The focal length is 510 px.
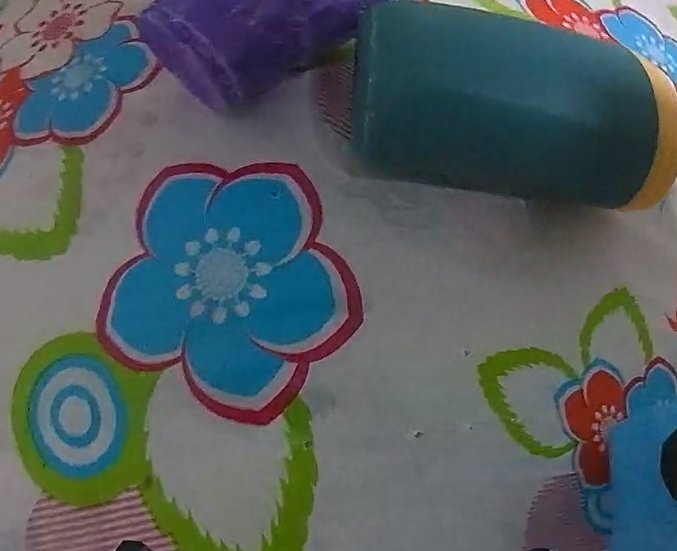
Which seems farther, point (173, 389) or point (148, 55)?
point (148, 55)

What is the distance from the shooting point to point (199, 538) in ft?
0.44

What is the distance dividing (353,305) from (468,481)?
6.8cm

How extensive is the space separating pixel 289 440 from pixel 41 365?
91 millimetres

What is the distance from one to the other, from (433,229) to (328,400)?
7.1 centimetres

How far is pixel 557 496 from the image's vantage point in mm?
145

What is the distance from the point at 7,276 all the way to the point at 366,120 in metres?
0.14

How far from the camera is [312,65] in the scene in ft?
0.67

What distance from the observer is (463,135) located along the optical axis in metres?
0.15

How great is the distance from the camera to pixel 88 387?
0.15 meters

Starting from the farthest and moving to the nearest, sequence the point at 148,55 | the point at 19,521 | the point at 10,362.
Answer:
the point at 148,55
the point at 10,362
the point at 19,521

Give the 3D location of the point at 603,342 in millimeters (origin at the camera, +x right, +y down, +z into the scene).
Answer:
(97, 19, 167)

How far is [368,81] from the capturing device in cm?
14.4

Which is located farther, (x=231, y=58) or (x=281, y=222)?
(x=281, y=222)

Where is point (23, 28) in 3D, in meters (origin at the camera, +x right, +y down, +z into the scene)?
(-0.167, -0.151, 0.218)

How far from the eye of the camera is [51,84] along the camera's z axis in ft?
0.65

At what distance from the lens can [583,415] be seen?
0.16 m

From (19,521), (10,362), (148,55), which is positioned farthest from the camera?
(148,55)

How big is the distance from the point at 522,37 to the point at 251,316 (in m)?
0.13

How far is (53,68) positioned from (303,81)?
0.12 m

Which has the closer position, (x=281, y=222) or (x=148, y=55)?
(x=281, y=222)

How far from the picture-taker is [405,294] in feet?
0.55

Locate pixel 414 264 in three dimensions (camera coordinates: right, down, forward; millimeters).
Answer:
(26, -4, 172)
